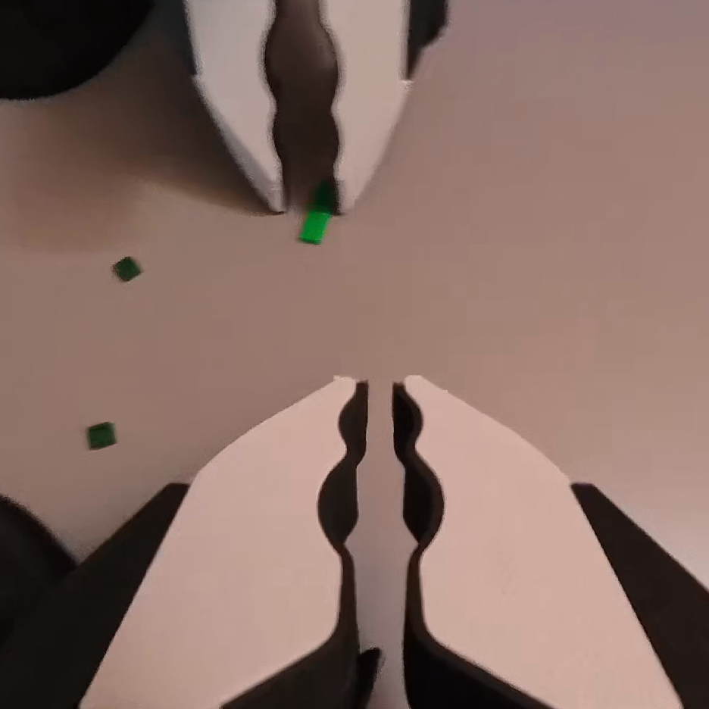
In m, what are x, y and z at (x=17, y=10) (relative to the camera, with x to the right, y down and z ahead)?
(-0.141, -0.142, 0.284)

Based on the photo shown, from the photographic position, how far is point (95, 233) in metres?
0.253

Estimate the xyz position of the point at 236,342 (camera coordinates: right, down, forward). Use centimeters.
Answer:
(-4.3, -0.3, 23.0)

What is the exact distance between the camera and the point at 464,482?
0.093 meters

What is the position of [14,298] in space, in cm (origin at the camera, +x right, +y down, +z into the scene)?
(-12.8, -1.9, 24.0)

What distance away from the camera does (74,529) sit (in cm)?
19.8

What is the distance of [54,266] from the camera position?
24.6cm

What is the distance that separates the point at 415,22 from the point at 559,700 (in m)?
0.203

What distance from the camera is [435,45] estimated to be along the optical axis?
0.982ft

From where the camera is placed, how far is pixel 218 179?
0.870 ft

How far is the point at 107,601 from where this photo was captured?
0.074 metres

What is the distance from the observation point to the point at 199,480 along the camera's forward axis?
9.6cm

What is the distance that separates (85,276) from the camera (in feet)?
0.800
